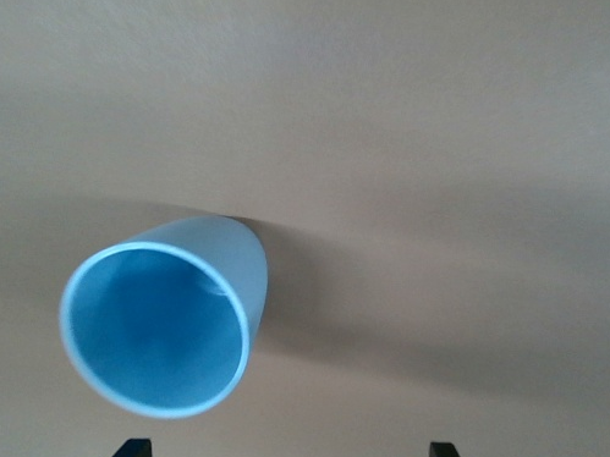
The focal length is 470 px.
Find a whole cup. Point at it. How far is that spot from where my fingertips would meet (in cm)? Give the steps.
Where the fingertips would meet: at (294, 452), depth ≈ 16.4 cm
Whole cup: at (160, 309), depth ≈ 25.7 cm
Ahead = object depth - fingertip depth = 25.7 - 16.4 = 9.3 cm
Right of the fingertips ≈ -7.9 cm
Down from the fingertips ≈ -4.4 cm
Total distance = sqrt(ahead^2 + right^2 + down^2) = sqrt(9.3^2 + (-7.9)^2 + (-4.4)^2) = 13.0 cm
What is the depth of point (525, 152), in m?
0.264
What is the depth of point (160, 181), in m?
0.280
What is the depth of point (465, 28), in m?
0.245
